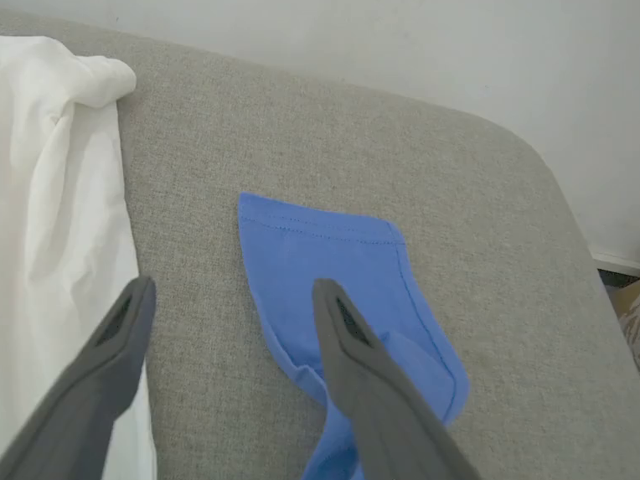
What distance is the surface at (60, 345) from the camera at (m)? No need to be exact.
0.15 m.
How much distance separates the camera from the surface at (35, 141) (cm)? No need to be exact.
19 cm.
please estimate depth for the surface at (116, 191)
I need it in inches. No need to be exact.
8 in.
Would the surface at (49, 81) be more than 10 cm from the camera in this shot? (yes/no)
Yes.
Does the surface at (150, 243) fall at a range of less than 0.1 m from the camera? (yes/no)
No.
